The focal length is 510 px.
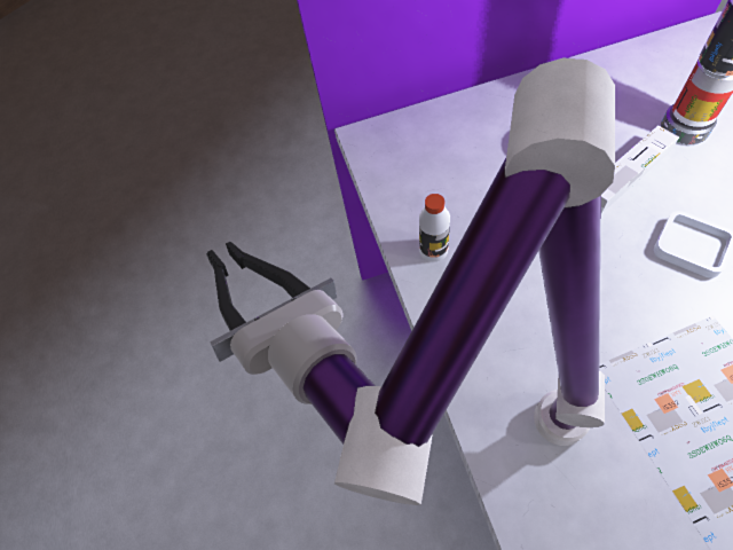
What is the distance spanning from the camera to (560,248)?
1.090 feet

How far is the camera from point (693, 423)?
0.70 m

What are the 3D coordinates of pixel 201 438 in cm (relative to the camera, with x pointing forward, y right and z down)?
(147.6, -48.2, 47.5)

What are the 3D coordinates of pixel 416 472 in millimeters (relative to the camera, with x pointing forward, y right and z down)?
(297, 29, 116)

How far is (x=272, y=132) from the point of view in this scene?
2072 millimetres

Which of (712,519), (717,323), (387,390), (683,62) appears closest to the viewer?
(387,390)

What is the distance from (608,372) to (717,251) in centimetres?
28.9

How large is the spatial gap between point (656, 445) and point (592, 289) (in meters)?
0.44

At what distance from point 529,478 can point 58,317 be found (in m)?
1.65

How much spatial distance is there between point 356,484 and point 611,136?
0.23 meters

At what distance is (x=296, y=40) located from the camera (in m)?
2.35

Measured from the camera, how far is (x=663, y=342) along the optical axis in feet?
2.49

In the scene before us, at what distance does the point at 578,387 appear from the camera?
0.54m

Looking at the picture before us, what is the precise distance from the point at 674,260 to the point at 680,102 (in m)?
0.30

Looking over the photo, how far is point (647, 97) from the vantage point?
1005 mm

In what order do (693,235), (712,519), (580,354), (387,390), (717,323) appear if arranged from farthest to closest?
1. (693,235)
2. (717,323)
3. (712,519)
4. (580,354)
5. (387,390)

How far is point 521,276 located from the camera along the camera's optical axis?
11.17 inches

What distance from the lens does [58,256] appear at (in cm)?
186.8

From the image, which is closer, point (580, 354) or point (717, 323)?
point (580, 354)

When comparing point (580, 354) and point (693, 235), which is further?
point (693, 235)

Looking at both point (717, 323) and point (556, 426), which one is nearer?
point (556, 426)

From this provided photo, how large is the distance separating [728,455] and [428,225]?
1.678ft

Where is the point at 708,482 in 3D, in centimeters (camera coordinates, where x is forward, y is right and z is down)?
(66.1, 44.6, 27.1)
